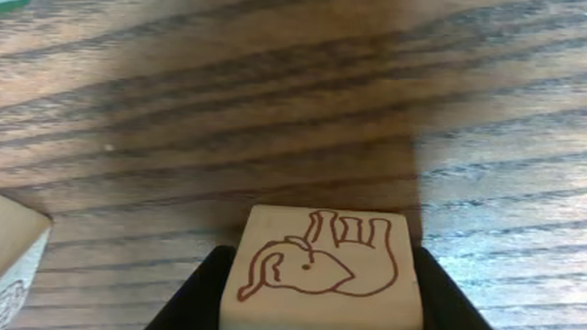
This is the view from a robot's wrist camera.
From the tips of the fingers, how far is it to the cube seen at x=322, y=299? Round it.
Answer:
approx 1 inch
